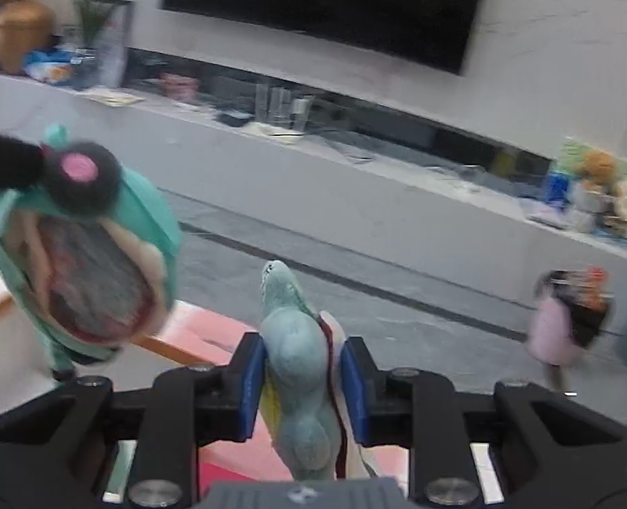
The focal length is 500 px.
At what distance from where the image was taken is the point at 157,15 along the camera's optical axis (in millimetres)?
1907

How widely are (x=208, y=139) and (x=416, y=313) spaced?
956mm

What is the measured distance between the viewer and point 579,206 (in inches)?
64.54

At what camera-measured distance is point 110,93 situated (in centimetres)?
192.1

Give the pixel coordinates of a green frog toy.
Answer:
[71,259]

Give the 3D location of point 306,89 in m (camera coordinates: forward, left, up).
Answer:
(1.879, 0.027, 0.634)

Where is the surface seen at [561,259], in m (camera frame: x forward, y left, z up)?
(1.592, -0.852, -0.024)

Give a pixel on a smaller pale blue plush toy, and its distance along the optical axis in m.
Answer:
[303,367], 0.122 m

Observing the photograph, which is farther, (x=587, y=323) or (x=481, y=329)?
(x=481, y=329)

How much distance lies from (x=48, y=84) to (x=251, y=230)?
116.9cm

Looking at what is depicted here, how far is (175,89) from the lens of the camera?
2013mm

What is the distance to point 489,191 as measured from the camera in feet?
5.83

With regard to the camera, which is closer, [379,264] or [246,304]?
[246,304]

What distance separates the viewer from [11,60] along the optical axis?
6.402ft

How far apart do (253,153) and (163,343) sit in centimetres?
142.1

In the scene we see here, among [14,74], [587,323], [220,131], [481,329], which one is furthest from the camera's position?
[14,74]

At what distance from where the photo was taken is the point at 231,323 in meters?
0.63

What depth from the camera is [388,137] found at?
6.163ft

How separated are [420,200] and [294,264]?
47.2 centimetres
